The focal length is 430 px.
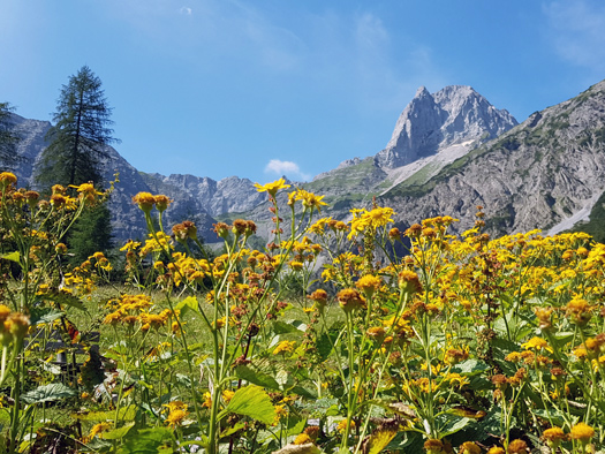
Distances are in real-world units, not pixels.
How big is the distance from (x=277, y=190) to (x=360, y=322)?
3.15 ft

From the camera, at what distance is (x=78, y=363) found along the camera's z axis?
3.33 m

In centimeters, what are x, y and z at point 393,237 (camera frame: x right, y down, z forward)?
(64, 8, 294)

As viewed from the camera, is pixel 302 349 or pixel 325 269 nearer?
pixel 302 349

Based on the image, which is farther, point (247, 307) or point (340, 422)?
point (247, 307)

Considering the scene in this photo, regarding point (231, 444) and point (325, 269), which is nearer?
point (231, 444)

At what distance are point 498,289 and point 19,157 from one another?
45.1 meters

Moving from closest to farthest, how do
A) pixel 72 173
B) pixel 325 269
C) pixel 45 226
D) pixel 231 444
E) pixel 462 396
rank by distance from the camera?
1. pixel 231 444
2. pixel 462 396
3. pixel 45 226
4. pixel 325 269
5. pixel 72 173

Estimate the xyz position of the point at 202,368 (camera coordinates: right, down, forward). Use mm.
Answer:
(-544, 792, 2529)

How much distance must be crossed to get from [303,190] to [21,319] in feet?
4.26

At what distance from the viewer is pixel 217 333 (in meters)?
1.40

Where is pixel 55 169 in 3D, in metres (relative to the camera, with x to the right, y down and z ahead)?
(-16.97, -3.99, 33.08)

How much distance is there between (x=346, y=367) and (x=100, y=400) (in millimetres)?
1512

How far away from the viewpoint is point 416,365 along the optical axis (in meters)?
2.80

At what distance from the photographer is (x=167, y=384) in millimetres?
2533

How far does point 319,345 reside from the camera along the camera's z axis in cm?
247

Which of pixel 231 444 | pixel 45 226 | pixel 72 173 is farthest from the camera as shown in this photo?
pixel 72 173

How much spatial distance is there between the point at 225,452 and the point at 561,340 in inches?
85.6

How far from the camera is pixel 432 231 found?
2.80 meters

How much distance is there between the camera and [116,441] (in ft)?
6.58

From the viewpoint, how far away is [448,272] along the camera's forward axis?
308 centimetres

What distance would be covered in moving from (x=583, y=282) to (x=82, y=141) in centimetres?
3527

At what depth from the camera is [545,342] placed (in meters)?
2.02
